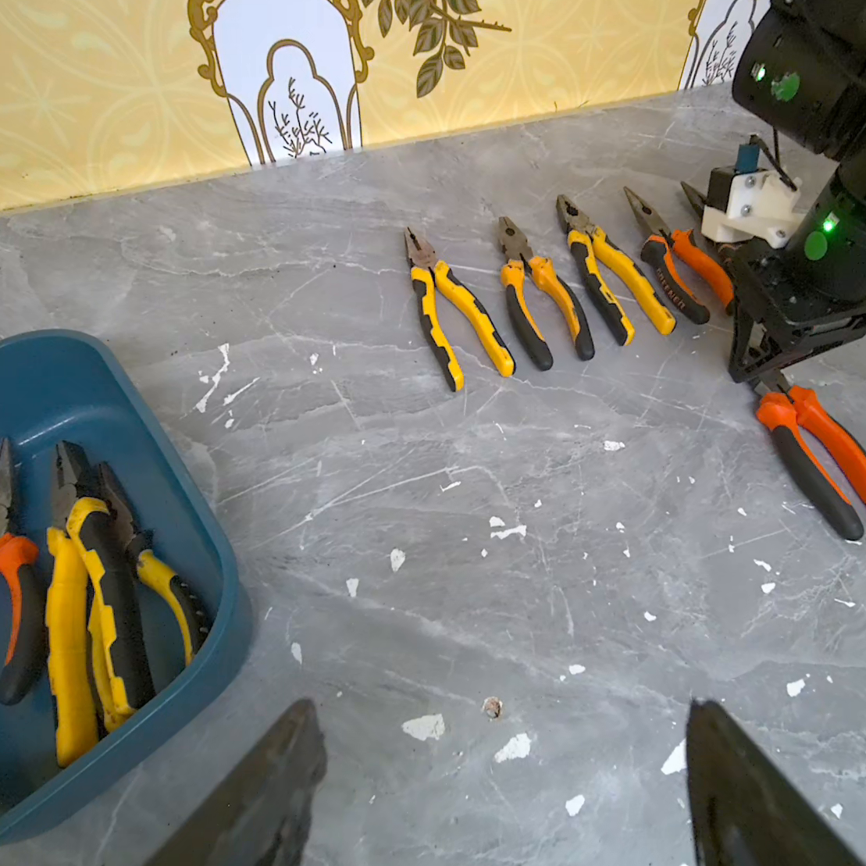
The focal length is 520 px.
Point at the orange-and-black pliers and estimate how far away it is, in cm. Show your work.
Position in the image: (828, 438)
Edge pixels: (792, 477), (849, 433)
Span in pixels = √((849 - 792)² + (477 - 433)²) = 72 px
Physical span ≈ 5.0 cm
Distance = focal length · physical span / span in pixels = 520 · 5.0 / 72 = 36.1 cm
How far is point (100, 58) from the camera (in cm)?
45.0
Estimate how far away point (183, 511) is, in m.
0.325
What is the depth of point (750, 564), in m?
0.331
